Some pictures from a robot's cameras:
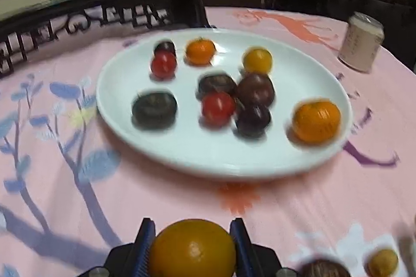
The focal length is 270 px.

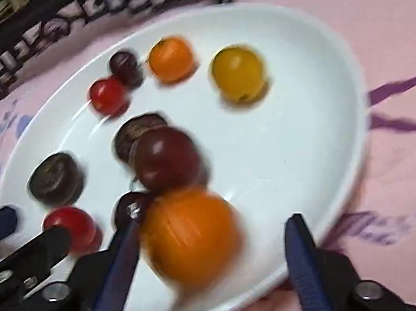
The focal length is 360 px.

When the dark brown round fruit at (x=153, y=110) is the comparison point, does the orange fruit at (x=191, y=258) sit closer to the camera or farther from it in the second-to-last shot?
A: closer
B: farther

A

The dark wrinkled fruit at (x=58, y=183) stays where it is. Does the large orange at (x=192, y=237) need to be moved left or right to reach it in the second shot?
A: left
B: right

A

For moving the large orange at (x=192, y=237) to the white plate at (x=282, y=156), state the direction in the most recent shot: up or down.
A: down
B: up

B

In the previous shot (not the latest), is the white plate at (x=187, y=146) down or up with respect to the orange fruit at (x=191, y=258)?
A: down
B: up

B

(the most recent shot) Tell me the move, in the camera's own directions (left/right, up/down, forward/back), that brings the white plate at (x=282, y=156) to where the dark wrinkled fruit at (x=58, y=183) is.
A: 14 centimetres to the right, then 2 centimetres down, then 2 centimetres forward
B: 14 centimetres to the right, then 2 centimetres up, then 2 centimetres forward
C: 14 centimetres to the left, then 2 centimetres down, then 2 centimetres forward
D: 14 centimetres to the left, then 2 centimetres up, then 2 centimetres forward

C

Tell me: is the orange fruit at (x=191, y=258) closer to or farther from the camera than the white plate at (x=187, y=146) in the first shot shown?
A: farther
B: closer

B

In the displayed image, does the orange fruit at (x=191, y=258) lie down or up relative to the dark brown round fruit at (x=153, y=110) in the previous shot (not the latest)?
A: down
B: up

A

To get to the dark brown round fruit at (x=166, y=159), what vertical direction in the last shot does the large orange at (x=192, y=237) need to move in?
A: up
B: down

A

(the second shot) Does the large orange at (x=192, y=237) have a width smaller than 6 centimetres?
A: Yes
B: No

A

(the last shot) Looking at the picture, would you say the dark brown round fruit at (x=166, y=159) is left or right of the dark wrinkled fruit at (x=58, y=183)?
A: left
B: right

B

